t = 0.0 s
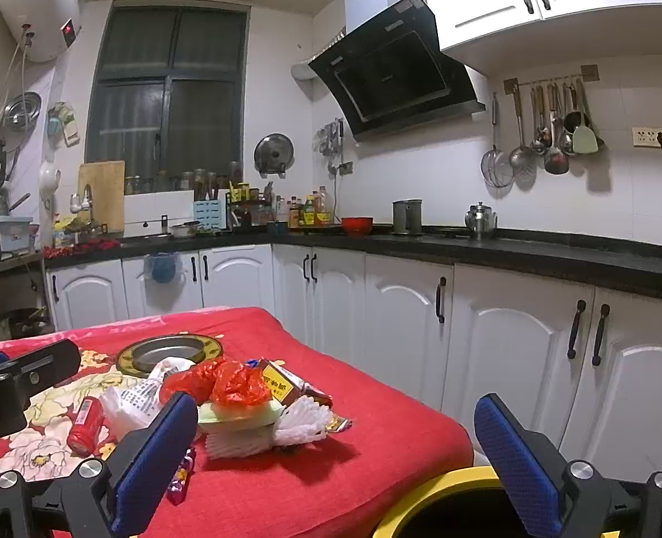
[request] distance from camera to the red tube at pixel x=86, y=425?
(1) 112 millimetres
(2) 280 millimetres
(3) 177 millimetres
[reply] (2) 280 millimetres
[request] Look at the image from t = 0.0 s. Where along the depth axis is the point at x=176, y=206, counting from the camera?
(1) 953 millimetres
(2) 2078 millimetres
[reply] (2) 2078 millimetres
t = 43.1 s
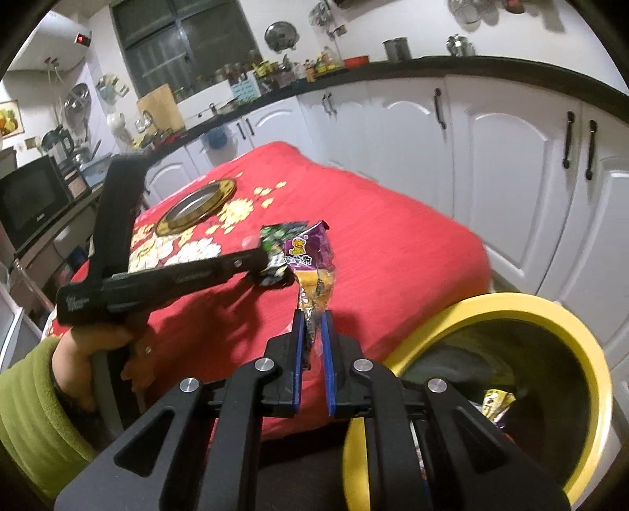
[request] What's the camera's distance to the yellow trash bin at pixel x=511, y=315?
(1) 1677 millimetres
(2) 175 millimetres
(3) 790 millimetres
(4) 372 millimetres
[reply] (2) 175 millimetres
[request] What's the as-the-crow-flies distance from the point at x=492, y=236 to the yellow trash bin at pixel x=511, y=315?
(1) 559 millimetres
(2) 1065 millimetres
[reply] (1) 559 millimetres
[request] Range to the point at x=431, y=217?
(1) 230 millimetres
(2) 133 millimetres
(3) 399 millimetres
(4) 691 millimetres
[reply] (1) 230 millimetres
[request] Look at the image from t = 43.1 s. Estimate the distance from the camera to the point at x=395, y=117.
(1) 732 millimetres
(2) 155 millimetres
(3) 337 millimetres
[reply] (1) 732 millimetres
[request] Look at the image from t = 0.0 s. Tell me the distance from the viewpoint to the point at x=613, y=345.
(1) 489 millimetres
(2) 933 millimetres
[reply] (1) 489 millimetres
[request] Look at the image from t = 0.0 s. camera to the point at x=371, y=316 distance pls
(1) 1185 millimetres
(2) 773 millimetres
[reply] (1) 1185 millimetres
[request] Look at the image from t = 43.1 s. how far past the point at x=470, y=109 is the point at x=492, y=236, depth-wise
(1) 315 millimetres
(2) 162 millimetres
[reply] (2) 162 millimetres
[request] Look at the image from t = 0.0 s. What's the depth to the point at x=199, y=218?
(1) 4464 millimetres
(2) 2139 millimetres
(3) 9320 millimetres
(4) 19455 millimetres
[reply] (2) 2139 millimetres
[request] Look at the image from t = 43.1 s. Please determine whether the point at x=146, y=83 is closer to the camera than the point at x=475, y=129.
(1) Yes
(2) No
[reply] (2) No
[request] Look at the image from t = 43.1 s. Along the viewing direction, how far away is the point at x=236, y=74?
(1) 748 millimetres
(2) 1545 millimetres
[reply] (2) 1545 millimetres
